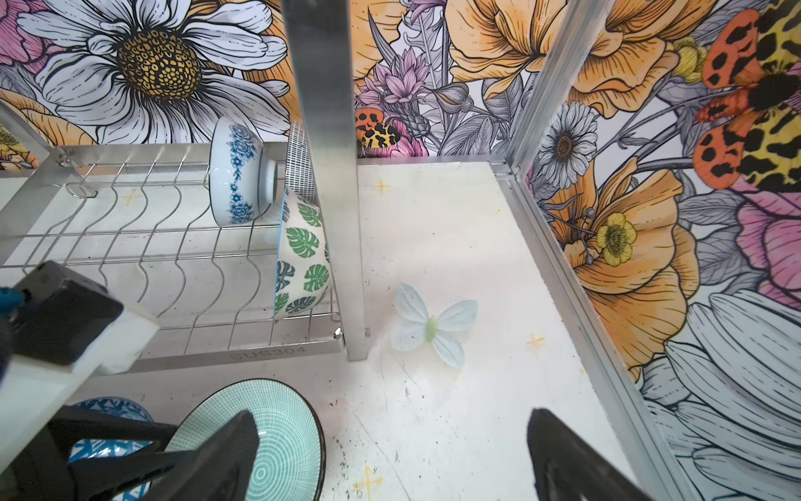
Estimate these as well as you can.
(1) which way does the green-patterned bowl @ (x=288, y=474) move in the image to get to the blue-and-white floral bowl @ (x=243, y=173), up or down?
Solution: Up
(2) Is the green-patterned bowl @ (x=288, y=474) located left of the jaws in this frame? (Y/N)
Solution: Y
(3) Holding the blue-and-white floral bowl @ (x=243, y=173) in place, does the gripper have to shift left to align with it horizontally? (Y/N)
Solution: Y
